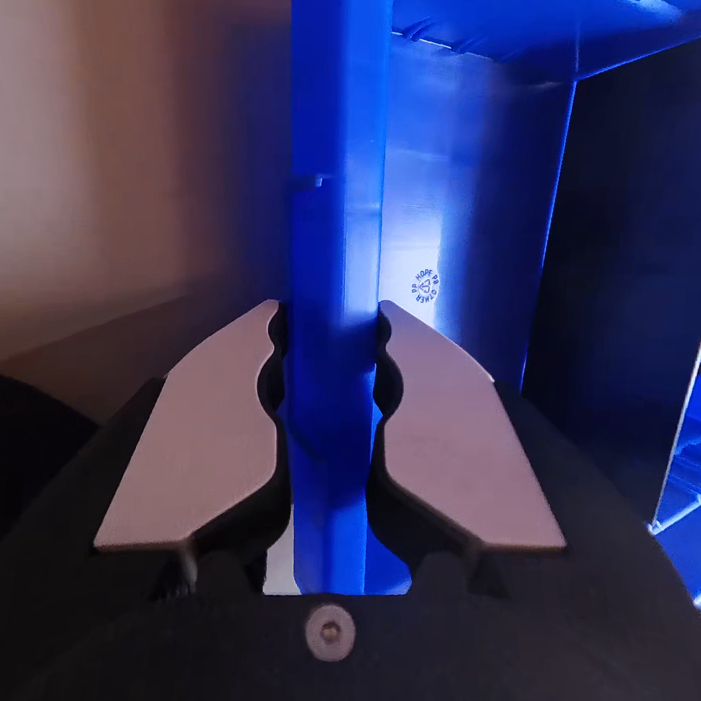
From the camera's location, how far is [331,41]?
9.2 centimetres

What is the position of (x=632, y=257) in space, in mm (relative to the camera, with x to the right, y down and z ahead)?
(118, -40, 184)

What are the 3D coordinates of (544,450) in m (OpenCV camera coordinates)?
(0.035, 0.018, 0.080)

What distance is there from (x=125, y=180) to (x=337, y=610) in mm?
124

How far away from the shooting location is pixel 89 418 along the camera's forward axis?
0.439ft

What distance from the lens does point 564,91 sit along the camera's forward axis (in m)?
0.190

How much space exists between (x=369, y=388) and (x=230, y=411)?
0.153 ft

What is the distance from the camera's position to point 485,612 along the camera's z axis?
0.053m

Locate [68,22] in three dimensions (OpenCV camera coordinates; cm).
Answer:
(-7.3, -8.5, 10.3)

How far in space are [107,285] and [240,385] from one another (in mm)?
66

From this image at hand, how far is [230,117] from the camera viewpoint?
129 mm

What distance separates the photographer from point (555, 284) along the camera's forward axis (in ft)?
0.698

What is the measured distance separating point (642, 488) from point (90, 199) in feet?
0.776

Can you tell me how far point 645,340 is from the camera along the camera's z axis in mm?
185

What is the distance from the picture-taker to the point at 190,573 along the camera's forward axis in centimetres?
6.4

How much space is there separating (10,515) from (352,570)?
0.099 meters

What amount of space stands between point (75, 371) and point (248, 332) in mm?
63

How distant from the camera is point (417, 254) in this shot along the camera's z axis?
0.577 ft
